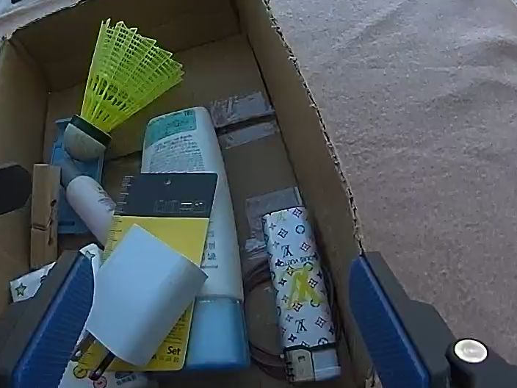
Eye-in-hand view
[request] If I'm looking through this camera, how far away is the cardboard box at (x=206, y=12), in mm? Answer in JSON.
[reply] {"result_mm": 299}
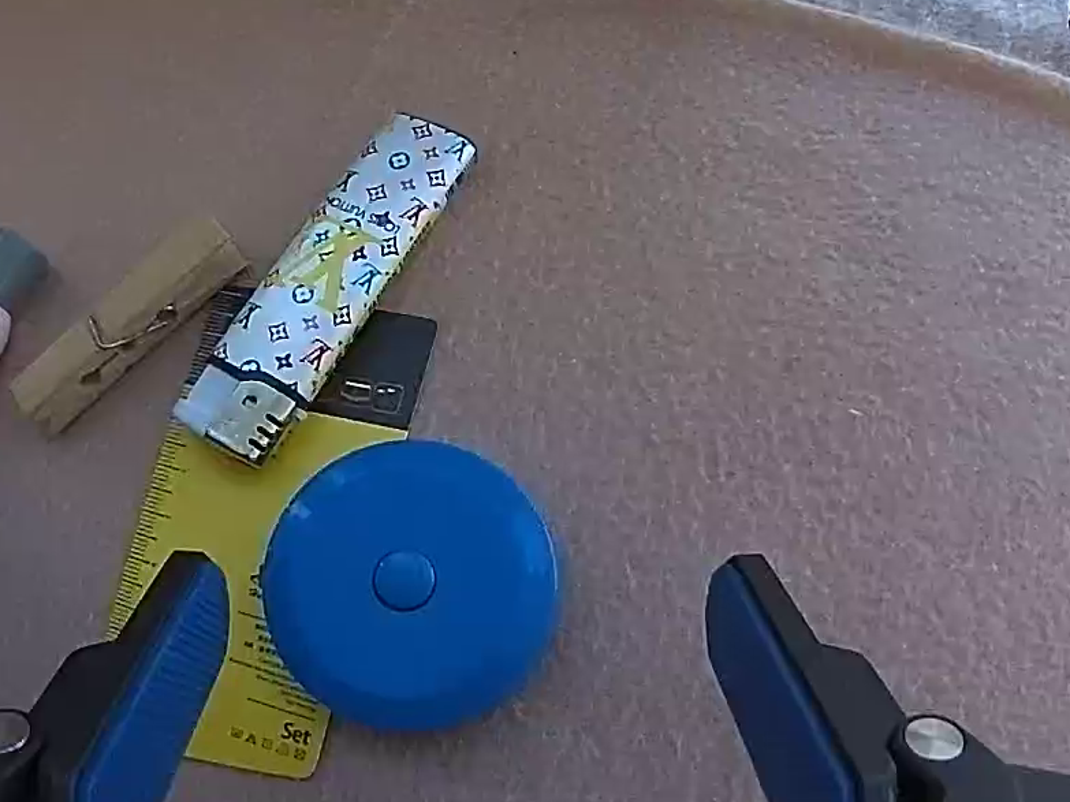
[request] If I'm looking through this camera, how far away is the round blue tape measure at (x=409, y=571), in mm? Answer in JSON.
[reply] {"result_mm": 134}
